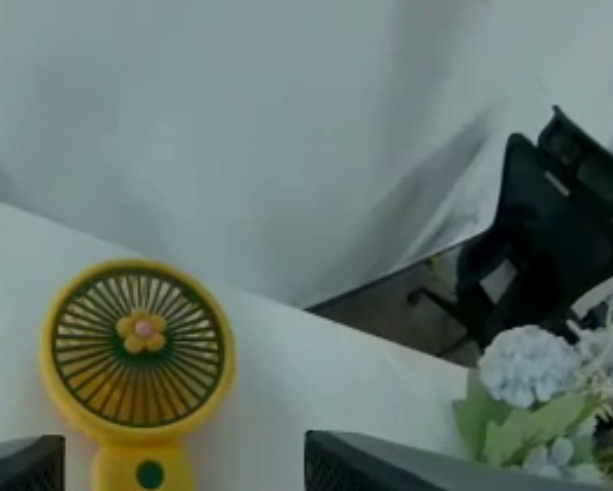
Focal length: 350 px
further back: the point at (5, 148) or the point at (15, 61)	The point at (5, 148)
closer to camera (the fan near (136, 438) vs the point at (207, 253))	The fan near (136, 438)
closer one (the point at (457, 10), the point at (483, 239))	The point at (457, 10)
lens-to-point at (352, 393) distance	214 mm
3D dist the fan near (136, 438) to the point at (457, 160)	1040 mm
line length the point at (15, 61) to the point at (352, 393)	366 mm
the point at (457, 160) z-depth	984 mm
